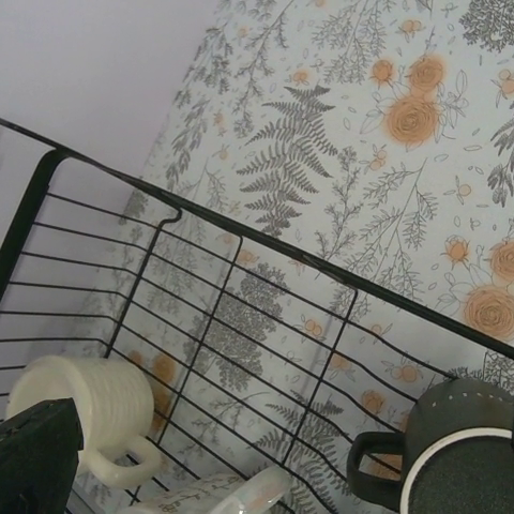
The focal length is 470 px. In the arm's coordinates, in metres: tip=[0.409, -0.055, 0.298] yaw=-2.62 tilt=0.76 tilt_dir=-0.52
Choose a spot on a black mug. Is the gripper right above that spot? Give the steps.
Black mug: pixel (454, 449)
Where the gripper would land: (458, 368)
Error right in the image ≈ 0.013 m
Error up in the image ≈ -0.030 m
Image right, in the arm's axes = (cos(yaw), sin(yaw)) = (cos(-2.62), sin(-2.62)) = (-0.867, -0.498)
Image up, in the arm's axes = (-sin(yaw), cos(yaw)) = (0.498, -0.867)
Move = error right × image right + error up × image up = 0.013 × (-0.867, -0.498) + (-0.030) × (0.498, -0.867) = (-0.026, 0.020) m
Target = tip + move = (0.409, -0.055) + (-0.026, 0.020) = (0.383, -0.035) m
Length of the move = √((-0.026)² + 0.020²) = 0.033 m
Lined up (within 0.02 m)? 0.033 ≥ 0.02, so no
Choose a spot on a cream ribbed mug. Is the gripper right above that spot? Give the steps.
Cream ribbed mug: pixel (107, 388)
Where the gripper would land: (458, 368)
Error right in the image ≈ -0.269 m
Error up in the image ≈ -0.016 m
Image right, in the arm's axes = (cos(yaw), sin(yaw)) = (cos(-2.62), sin(-2.62)) = (-0.867, -0.498)
Image up, in the arm's axes = (-sin(yaw), cos(yaw)) = (0.498, -0.867)
Move = error right × image right + error up × image up = -0.269 × (-0.867, -0.498) + (-0.016) × (0.498, -0.867) = (0.225, 0.148) m
Target = tip + move = (0.409, -0.055) + (0.225, 0.148) = (0.634, 0.093) m
Length of the move = √(0.225² + 0.148²) = 0.269 m
Lined up (within 0.02 m)? 0.269 ≥ 0.02, so no
